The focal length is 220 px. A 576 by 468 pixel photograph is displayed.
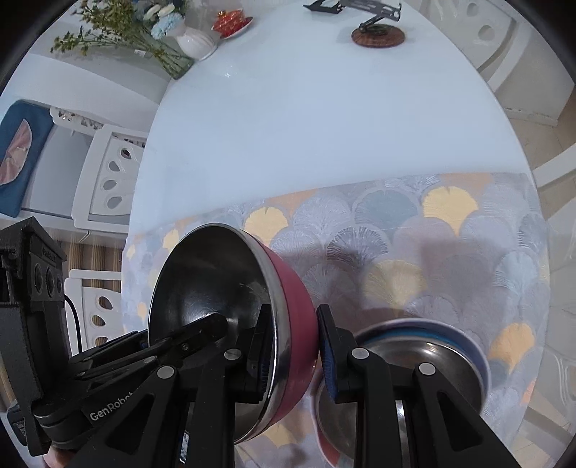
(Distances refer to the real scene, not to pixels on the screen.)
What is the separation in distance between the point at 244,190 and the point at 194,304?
6.30 inches

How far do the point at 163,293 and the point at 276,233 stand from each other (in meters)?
0.13

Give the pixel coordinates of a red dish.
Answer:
(230, 21)

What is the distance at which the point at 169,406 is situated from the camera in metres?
0.05

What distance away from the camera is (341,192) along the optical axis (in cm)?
20.1

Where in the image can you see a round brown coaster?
(378, 36)

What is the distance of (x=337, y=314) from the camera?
19.0 cm

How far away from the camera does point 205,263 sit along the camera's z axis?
0.14m

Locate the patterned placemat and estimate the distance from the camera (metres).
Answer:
(413, 252), 0.164 metres

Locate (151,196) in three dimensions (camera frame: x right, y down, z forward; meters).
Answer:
(-0.297, -0.121, 0.398)

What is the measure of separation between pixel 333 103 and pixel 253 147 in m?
0.12

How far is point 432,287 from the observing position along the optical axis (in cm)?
15.3

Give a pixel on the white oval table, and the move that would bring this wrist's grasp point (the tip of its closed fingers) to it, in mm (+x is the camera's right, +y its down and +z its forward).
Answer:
[305,126], offset (19, -187, 104)

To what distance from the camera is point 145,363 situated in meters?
0.08

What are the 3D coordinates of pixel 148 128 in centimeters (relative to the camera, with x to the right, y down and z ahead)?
(-48.8, -43.1, 56.3)

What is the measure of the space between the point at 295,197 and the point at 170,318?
0.534 ft

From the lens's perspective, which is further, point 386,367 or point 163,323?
point 163,323

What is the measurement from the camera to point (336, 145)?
0.698 ft

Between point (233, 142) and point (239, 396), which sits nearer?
point (239, 396)

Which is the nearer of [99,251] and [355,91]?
[355,91]

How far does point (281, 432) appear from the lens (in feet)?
0.65
